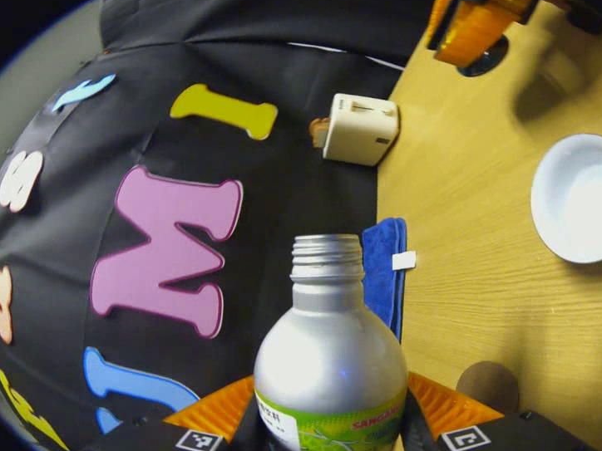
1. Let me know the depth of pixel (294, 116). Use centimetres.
55 cm
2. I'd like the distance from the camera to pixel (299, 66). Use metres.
0.51 m
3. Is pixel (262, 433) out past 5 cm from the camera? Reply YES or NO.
YES
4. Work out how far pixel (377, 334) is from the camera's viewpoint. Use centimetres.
9 cm
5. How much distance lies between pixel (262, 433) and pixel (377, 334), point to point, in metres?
0.07 m
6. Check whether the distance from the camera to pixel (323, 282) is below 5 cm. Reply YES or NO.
NO
